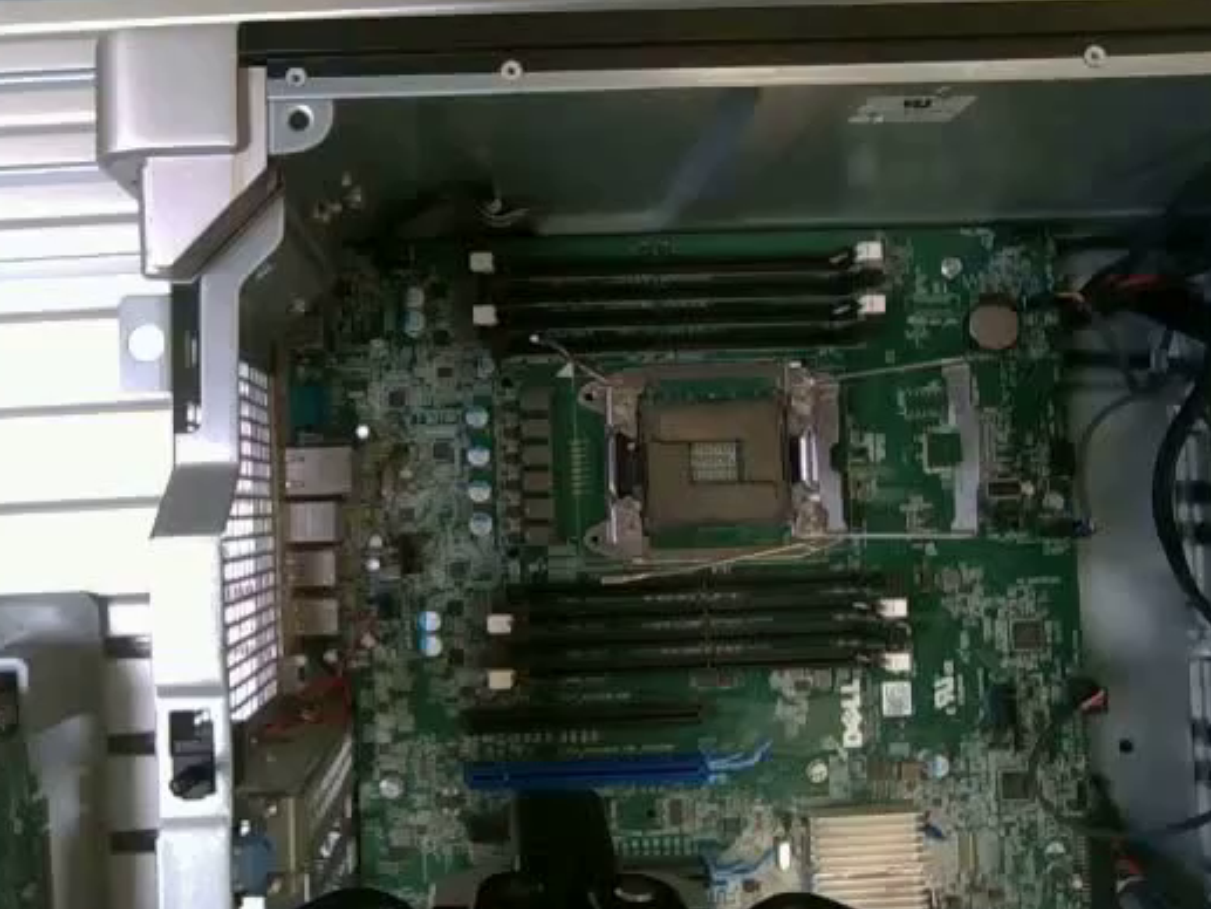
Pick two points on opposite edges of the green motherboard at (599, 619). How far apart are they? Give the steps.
Actual size ≈ 29.0 cm
Opposite edges: (341, 625), (1078, 610)
Size in pixels = √((1078 - 341)² + (625 - 610)²) = 737 px
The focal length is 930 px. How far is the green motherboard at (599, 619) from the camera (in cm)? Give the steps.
Distance from the camera = focal length × actual size / size in pixels = 930 × 29.0 / 737 = 36.6 cm
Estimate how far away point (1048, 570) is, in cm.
36.2
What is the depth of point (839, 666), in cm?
35.7
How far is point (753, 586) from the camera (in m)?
0.36
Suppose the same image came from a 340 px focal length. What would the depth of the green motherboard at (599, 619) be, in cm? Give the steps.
Distance from the camera = focal length × actual size / size in pixels = 340 × 29.0 / 737 = 13.4 cm
